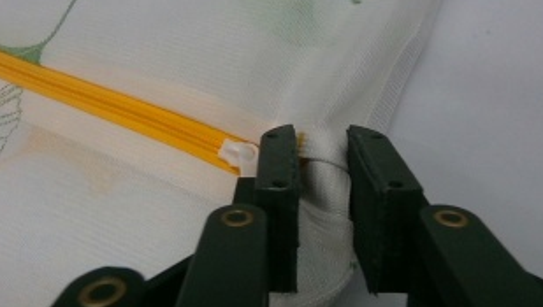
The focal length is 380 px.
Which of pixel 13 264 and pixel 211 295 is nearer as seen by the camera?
pixel 211 295

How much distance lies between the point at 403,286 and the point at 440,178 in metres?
0.049

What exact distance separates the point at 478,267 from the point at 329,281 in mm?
34

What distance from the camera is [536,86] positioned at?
12.4cm

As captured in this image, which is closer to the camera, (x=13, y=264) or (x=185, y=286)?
(x=185, y=286)

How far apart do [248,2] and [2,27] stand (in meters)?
0.095

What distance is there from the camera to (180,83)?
107mm

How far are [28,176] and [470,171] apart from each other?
120mm

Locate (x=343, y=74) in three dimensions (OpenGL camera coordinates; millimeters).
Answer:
(20, 22, -104)

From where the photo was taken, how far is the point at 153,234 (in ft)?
0.296

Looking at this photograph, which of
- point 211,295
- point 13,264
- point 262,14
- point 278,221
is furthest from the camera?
point 262,14

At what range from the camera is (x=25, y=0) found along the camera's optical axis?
152 millimetres

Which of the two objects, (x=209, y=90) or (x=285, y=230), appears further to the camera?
(x=209, y=90)

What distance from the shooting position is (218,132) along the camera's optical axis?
0.099m

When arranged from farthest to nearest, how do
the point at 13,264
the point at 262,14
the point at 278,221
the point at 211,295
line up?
the point at 262,14 > the point at 13,264 > the point at 278,221 > the point at 211,295

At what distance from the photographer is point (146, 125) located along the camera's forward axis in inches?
3.96

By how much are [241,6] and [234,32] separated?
16 millimetres

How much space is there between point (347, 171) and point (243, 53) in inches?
1.92

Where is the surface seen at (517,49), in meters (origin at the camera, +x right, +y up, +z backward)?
(0.088, 0.037, -0.131)

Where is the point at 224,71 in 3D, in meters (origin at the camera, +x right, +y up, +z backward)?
(-0.013, 0.024, -0.108)

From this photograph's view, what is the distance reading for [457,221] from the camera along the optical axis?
64 mm

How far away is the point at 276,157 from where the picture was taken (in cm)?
8.0

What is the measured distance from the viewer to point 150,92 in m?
0.106
